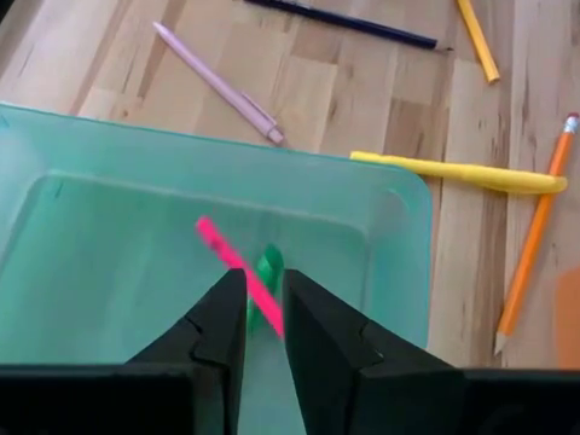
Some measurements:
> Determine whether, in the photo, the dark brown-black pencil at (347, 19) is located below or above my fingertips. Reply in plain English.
In the photo, the dark brown-black pencil at (347, 19) is above the fingertips.
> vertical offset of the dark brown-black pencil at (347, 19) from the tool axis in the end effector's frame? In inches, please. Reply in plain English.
In the end effector's frame, the vertical correction needed to align with the dark brown-black pencil at (347, 19) is 4.0 in up.
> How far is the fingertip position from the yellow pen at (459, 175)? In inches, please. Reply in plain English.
Right now, the yellow pen at (459, 175) is 8.3 in from the gripper tips.
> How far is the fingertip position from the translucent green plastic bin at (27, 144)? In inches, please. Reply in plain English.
Right now, the translucent green plastic bin at (27, 144) is 8.2 in from the gripper tips.
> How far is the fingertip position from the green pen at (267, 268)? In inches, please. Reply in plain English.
Right now, the green pen at (267, 268) is 5.0 in from the gripper tips.
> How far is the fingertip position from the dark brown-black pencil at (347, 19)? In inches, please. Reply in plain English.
Right now, the dark brown-black pencil at (347, 19) is 11.3 in from the gripper tips.
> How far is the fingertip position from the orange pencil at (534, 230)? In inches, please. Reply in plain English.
Right now, the orange pencil at (534, 230) is 9.3 in from the gripper tips.
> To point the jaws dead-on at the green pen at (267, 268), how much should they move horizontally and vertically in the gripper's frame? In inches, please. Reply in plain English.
To center the green pen at (267, 268) on the tool axis, the gripper moves 0.4 in right and 2.0 in down.
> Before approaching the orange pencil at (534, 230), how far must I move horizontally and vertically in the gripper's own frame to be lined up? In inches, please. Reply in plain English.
In gripper coordinates, pointing the fingers straight at the orange pencil at (534, 230) calls for a shift of 7.3 in right and 1.5 in down.
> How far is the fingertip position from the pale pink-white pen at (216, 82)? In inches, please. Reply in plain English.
Right now, the pale pink-white pen at (216, 82) is 8.8 in from the gripper tips.
